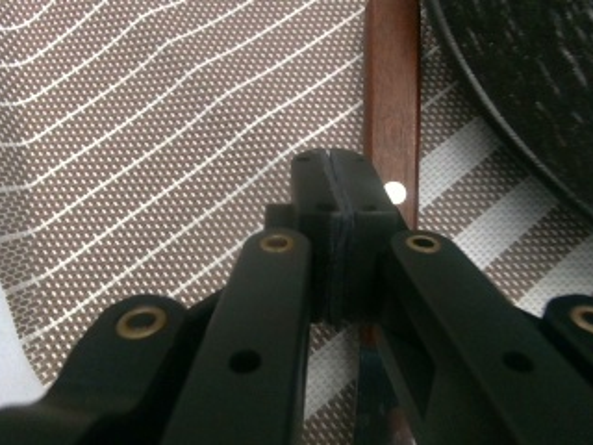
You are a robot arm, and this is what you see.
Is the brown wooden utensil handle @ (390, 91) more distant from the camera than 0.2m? No
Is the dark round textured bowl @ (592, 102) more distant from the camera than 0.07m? Yes
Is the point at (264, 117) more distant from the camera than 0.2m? No
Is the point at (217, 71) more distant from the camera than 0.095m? Yes
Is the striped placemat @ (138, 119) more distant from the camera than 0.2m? No
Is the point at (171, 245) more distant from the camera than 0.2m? No
